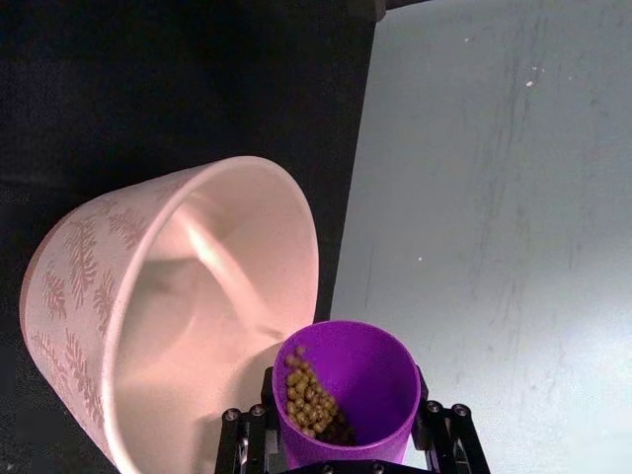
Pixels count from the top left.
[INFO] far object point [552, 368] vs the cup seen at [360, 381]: point [552, 368]
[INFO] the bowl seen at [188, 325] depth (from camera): 22 centimeters
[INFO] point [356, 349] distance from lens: 16 centimeters
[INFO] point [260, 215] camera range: 20 centimeters
